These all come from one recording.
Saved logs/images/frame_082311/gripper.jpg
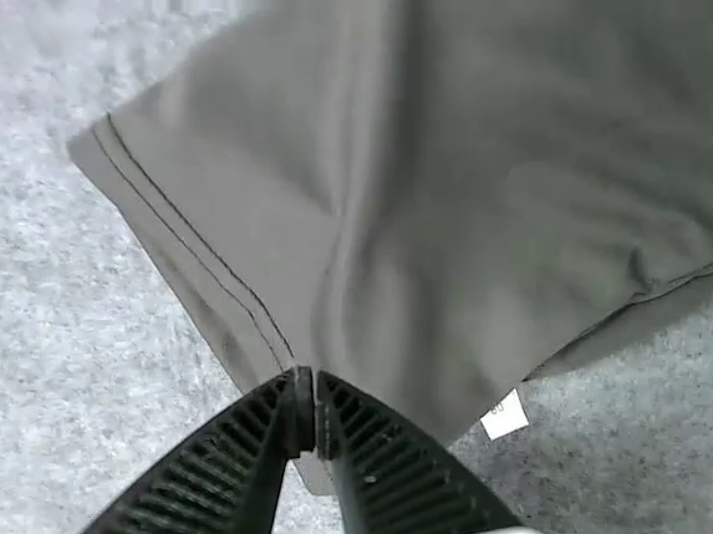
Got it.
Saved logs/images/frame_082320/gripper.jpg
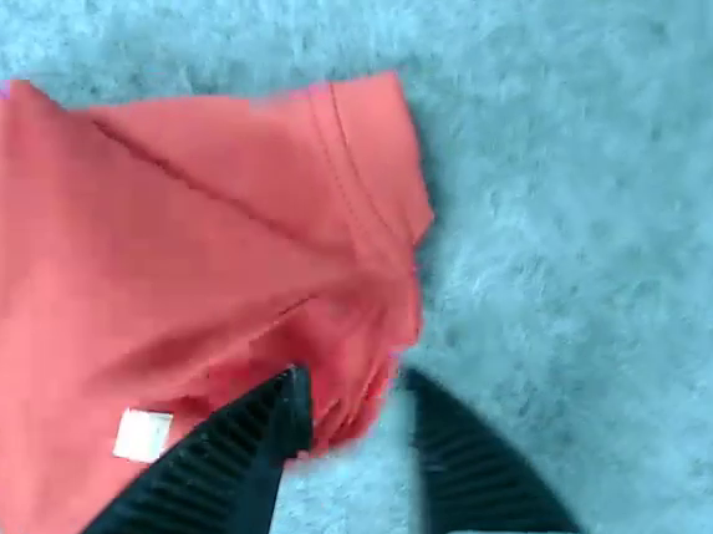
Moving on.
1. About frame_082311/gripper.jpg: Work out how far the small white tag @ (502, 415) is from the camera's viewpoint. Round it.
0.22 metres.
